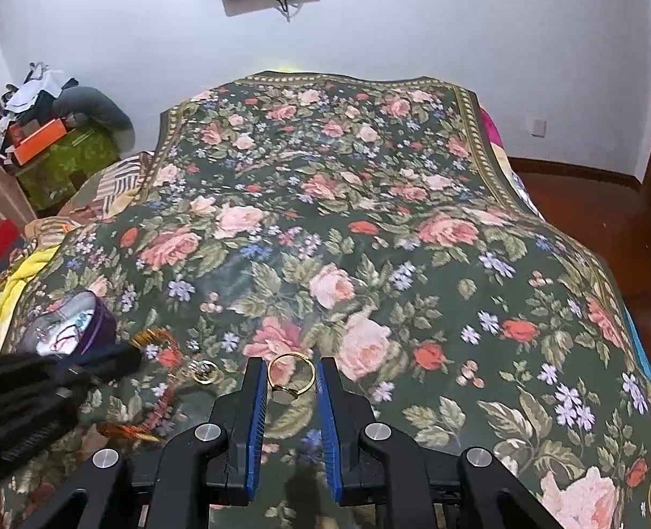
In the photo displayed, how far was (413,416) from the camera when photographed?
0.461 feet

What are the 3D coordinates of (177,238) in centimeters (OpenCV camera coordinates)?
(-14.8, -2.7, 31.0)

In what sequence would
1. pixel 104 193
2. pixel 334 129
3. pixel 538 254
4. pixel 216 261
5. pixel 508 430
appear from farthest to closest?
pixel 104 193
pixel 334 129
pixel 216 261
pixel 538 254
pixel 508 430

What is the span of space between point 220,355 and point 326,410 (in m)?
0.172

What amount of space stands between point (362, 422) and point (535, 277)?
194mm

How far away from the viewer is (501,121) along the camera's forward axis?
1.375 metres

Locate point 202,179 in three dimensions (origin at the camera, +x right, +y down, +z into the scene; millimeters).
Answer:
(-225, -162, 579)

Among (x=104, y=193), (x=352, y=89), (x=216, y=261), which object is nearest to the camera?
(x=216, y=261)

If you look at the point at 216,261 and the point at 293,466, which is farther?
the point at 216,261

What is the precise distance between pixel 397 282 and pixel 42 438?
0.730 feet

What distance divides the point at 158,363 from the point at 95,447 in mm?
90

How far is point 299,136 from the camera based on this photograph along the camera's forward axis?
61.5 centimetres

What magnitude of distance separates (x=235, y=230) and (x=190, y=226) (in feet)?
0.172

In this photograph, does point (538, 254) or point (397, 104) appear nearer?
point (538, 254)

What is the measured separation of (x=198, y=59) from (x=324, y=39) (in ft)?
1.926

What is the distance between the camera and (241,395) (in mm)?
92

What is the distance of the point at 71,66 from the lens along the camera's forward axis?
1160 mm

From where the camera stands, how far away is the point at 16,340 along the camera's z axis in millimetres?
271

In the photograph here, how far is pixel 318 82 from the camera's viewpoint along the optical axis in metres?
0.735

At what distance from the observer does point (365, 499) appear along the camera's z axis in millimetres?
63

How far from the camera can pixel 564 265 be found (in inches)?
8.57

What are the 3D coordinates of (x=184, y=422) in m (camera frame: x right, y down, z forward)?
(-0.094, 0.108, 0.193)
